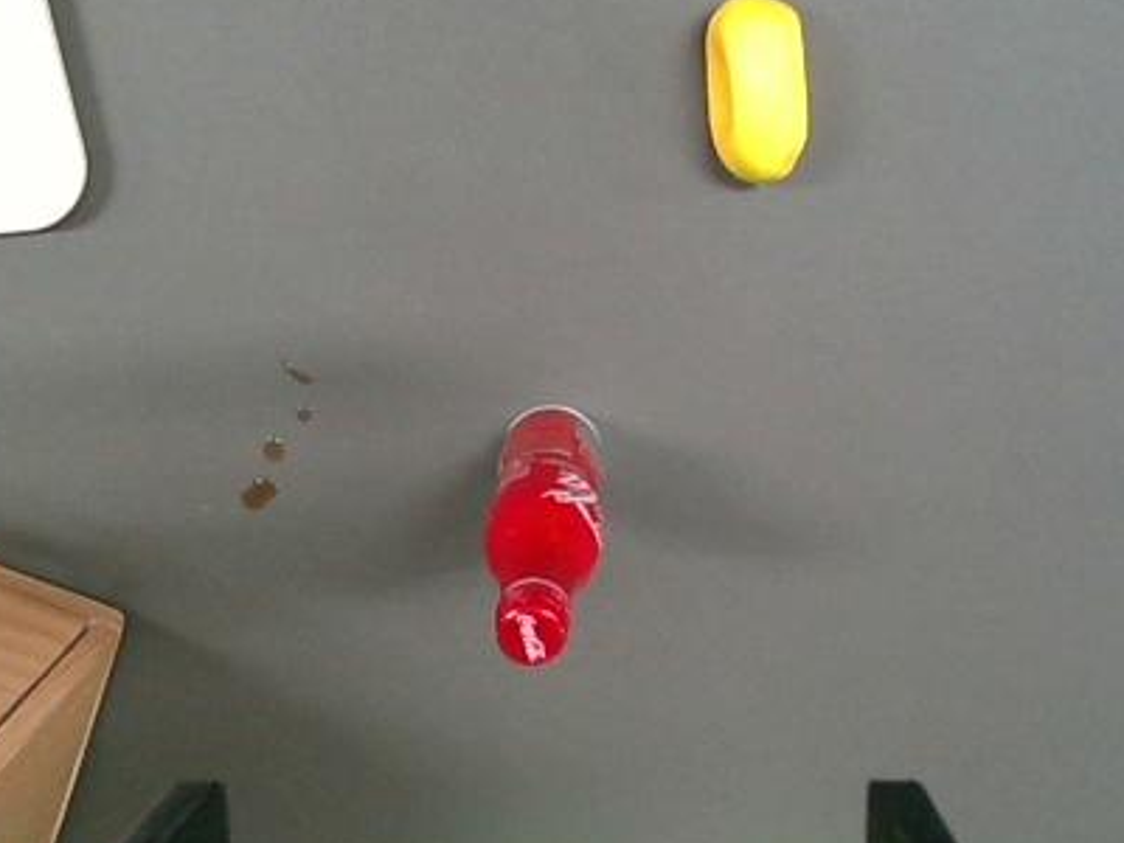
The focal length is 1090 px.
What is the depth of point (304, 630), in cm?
61.5
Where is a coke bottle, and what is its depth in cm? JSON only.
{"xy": [543, 535], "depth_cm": 44.7}
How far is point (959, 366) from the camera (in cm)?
56.4
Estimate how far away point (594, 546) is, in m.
0.468
